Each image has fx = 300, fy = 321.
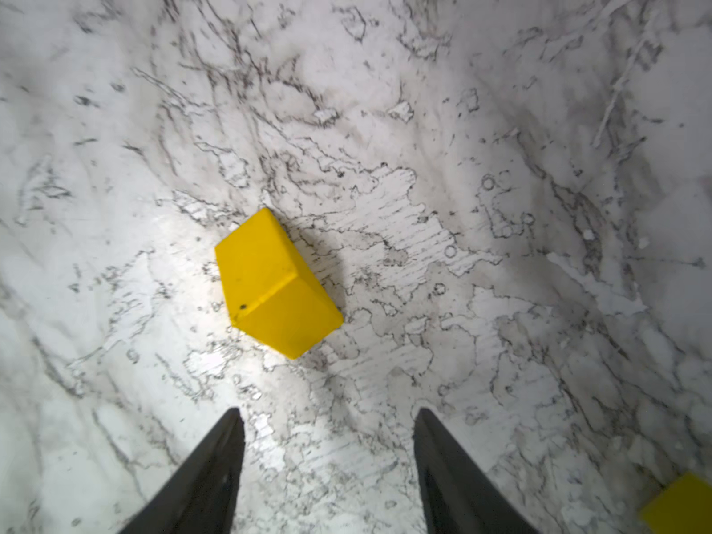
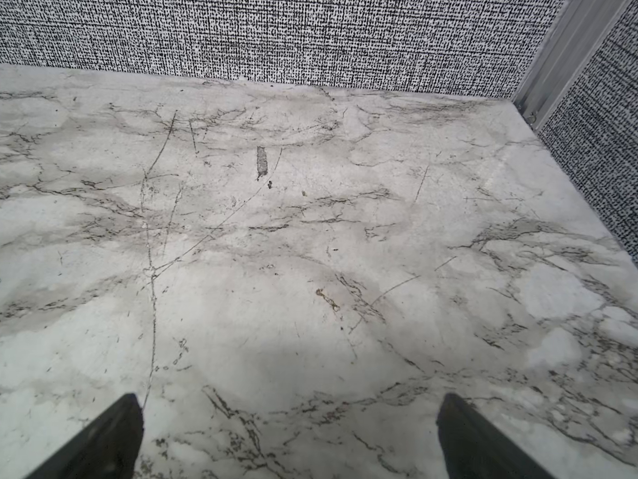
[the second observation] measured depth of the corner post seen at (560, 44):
15 inches
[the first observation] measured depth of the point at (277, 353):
5 inches
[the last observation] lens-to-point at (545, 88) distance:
16 inches
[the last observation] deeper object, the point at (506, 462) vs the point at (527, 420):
the point at (527, 420)
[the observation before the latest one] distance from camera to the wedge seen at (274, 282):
4 inches
